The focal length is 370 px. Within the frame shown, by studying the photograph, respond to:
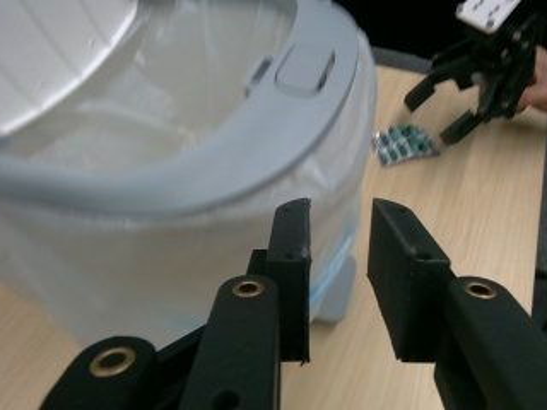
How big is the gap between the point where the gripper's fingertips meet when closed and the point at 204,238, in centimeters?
5.9

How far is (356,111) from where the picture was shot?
17.0 centimetres

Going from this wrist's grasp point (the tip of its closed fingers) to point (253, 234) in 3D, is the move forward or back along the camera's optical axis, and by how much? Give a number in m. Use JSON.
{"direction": "forward", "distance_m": 0.039}

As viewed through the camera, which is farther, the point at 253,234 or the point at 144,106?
the point at 144,106

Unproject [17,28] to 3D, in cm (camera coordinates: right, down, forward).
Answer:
(-12.9, -9.0, 20.1)

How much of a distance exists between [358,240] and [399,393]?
0.153m

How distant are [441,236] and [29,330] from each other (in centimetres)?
42.3

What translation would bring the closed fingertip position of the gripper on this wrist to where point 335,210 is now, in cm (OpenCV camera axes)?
(0.9, -0.5, 5.8)

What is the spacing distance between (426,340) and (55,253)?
15.4 cm

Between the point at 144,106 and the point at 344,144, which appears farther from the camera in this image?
the point at 144,106

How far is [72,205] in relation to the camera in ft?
0.468

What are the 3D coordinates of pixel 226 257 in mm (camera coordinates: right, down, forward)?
(-19, 22, 158)

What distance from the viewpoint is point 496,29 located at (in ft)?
1.084

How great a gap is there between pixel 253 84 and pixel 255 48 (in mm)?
110

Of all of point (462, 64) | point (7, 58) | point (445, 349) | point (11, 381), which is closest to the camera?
point (445, 349)

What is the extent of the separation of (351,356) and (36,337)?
0.297 meters

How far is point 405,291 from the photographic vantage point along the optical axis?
0.077 m

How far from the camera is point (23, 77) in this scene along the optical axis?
20.5 cm

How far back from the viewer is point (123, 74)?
0.260 meters

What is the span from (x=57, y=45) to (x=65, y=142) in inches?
2.13

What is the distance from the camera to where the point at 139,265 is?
6.37 inches

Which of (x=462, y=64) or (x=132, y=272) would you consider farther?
(x=462, y=64)

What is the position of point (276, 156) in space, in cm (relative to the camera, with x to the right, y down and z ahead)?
(0.1, -1.9, 14.2)

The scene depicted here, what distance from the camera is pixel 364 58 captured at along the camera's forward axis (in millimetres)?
186

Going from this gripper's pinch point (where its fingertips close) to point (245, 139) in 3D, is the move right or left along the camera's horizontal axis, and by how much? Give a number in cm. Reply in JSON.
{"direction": "left", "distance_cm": 3.1}

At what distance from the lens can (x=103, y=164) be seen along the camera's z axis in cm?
25.2

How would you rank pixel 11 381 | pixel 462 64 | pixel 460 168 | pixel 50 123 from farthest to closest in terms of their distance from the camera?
pixel 460 168 → pixel 462 64 → pixel 11 381 → pixel 50 123
